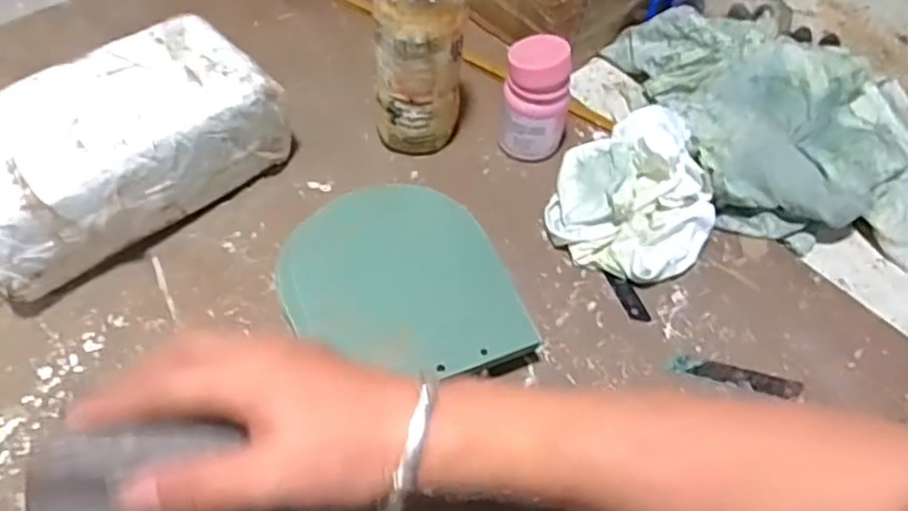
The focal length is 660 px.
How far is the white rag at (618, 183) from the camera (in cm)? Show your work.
Opposite edges: (645, 106), (644, 283)
True size ≈ 14.6 cm
Size in pixels = √((645 − 644)² + (283 − 106)²) = 177 px
Depth = focal length × true size ÷ size in pixels = 660 × 14.6 ÷ 177 = 54.4 cm
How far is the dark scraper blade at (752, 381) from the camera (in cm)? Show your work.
Opposite edges: (694, 365), (802, 393)
True size ≈ 8.1 cm
Size in pixels = √((802 − 694)² + (393 − 365)²) = 112 px
Depth = focal length × true size ÷ size in pixels = 660 × 8.1 ÷ 112 = 47.7 cm
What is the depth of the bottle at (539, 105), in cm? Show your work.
Opposite edges: (541, 33), (531, 161)
True size ≈ 10.8 cm
Size in pixels = √((541 − 531)² + (161 − 33)²) = 128 px
Depth = focal length × true size ÷ size in pixels = 660 × 10.8 ÷ 128 = 55.7 cm
